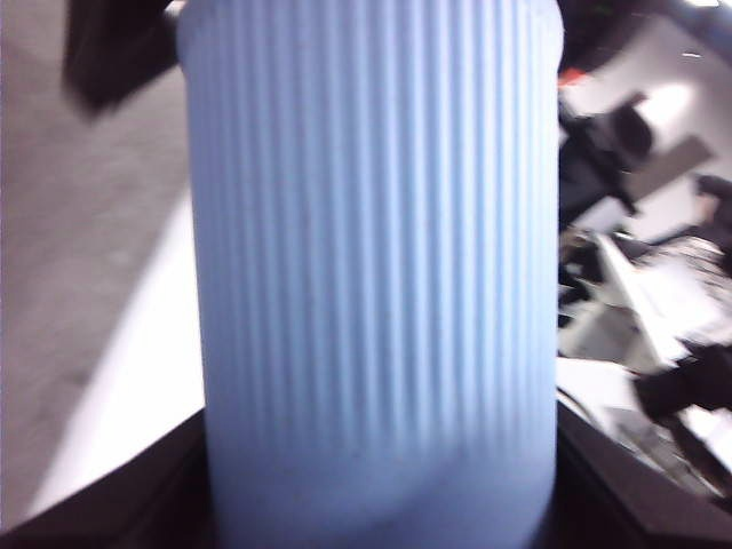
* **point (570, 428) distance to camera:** 8 cm
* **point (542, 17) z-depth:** 7 cm
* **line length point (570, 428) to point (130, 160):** 43 cm
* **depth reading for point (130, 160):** 43 cm
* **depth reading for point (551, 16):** 7 cm
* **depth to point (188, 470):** 8 cm
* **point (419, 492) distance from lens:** 7 cm
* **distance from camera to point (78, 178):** 38 cm
